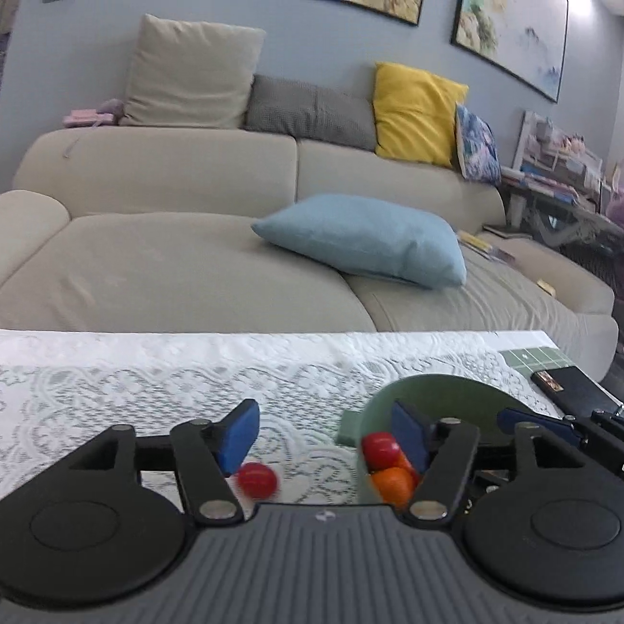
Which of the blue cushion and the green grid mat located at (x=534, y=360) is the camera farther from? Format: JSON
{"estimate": "blue cushion"}
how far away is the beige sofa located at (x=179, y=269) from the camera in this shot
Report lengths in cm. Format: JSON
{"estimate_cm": 60.0}
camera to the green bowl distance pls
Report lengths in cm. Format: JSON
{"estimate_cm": 32.9}
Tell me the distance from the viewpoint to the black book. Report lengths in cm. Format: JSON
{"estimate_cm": 47.5}
